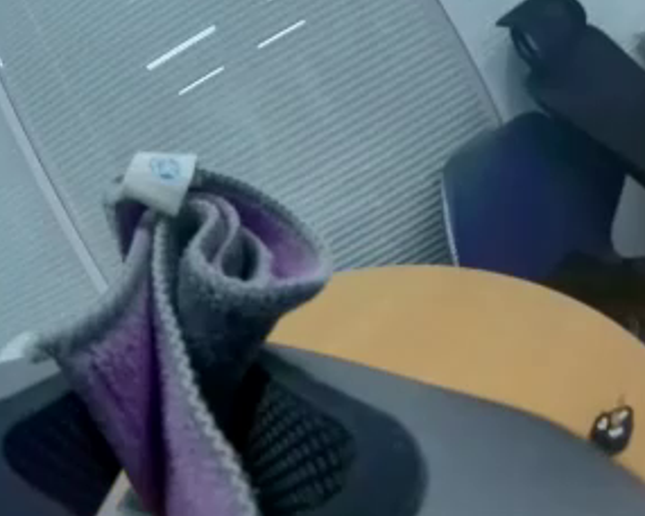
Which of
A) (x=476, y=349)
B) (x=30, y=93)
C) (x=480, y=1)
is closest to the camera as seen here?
(x=476, y=349)

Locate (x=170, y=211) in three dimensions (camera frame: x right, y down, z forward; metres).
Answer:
(-0.038, -0.011, 0.082)

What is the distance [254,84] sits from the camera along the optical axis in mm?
679

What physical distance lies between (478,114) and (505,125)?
0.08 metres

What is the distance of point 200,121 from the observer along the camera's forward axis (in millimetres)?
679

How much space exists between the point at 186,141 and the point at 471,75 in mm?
710

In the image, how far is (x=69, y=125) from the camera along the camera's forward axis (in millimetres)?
604

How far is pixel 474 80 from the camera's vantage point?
2.611ft

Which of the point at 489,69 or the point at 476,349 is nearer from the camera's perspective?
the point at 476,349

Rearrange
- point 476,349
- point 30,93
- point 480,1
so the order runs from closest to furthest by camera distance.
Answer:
point 476,349 < point 30,93 < point 480,1

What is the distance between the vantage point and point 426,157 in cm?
82.3

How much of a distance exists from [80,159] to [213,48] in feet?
1.38

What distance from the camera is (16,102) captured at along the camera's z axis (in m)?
0.54

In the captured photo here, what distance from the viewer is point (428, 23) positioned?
72.6cm

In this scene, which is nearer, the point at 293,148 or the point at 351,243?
the point at 293,148

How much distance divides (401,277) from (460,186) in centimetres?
28.2

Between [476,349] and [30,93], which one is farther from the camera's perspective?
[30,93]

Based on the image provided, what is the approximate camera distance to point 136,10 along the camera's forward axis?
21.85 inches

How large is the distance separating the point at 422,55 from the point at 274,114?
381mm

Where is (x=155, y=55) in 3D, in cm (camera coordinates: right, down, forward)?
(-35.1, -44.7, 60.3)

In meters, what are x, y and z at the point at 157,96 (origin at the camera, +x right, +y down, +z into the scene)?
(-0.352, -0.355, 0.636)

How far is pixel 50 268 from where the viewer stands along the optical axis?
0.70 m

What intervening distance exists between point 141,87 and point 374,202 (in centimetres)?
60.6
